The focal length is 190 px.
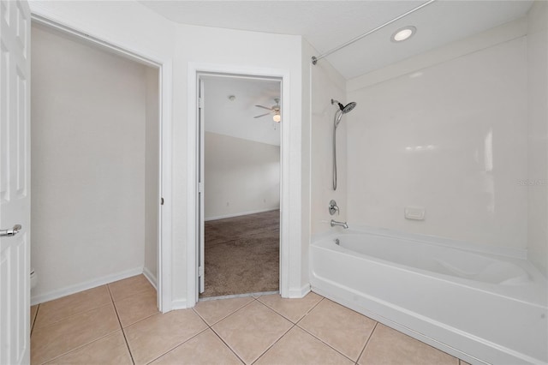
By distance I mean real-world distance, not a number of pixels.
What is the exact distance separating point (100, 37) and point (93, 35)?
33mm

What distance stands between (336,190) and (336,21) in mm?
1586

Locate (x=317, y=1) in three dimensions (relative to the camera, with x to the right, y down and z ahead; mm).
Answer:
(311, -1304, 1361)

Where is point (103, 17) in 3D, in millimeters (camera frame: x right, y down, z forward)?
(-1106, -1068, 1225)

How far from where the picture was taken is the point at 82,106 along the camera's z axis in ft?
5.82

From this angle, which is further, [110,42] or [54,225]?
[54,225]

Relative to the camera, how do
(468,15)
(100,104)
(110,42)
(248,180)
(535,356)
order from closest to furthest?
1. (535,356)
2. (110,42)
3. (468,15)
4. (100,104)
5. (248,180)

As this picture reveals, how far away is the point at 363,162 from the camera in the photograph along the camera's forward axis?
2326 millimetres

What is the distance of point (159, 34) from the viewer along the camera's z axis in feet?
4.75

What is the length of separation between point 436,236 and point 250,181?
16.7 ft

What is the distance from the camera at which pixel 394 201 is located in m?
2.12

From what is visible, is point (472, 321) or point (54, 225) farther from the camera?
point (54, 225)

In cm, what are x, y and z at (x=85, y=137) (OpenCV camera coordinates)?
(-179, -43, 179)

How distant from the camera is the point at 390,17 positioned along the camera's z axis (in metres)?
1.52

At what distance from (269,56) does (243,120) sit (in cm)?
348

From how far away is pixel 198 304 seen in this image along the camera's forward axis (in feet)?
5.26

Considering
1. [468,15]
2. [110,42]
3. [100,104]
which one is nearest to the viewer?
[110,42]

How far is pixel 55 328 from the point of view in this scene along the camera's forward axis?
1.33m

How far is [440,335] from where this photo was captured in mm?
1175

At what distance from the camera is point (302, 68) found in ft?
5.59

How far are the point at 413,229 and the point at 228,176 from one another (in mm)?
4687

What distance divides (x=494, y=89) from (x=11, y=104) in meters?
3.16
